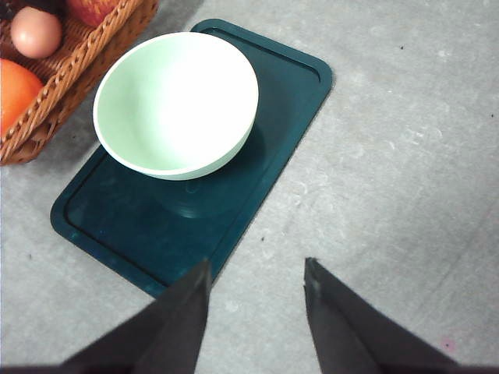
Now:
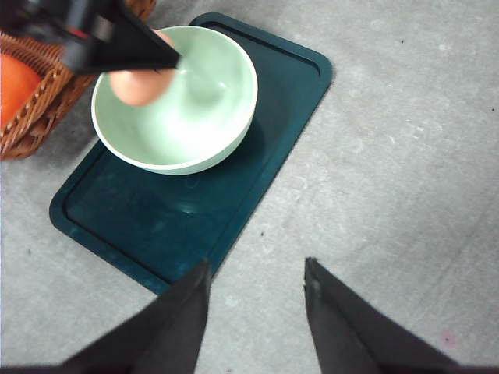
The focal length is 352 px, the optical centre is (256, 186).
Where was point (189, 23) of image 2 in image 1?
[191, 29]
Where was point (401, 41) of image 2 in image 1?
[401, 47]
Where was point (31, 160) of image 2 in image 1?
[32, 166]
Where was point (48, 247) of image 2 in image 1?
[49, 252]
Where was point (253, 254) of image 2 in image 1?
[253, 259]
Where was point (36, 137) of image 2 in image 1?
[37, 142]
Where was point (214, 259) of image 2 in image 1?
[215, 264]
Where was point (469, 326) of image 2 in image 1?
[469, 332]
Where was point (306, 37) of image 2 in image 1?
[306, 43]
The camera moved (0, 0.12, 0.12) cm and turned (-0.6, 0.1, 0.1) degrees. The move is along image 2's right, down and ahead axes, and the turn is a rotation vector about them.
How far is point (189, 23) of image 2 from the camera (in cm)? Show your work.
In image 1: (191, 29)
Lens distortion: small
With the camera's turn undone = (191, 29) rotated by (0.6, -0.1, -0.1) degrees = (190, 25)
Shift in y = 25 - 23 = 2 px, too small to triangulate
Estimated depth ~ 38.1 cm
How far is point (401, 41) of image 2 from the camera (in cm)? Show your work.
In image 1: (401, 47)
Lens distortion: small
With the camera's turn undone = (401, 47) rotated by (0.6, -0.1, -0.1) degrees = (401, 43)
Shift in y = 43 - 41 = 2 px, too small to triangulate
Estimated depth ~ 35.6 cm
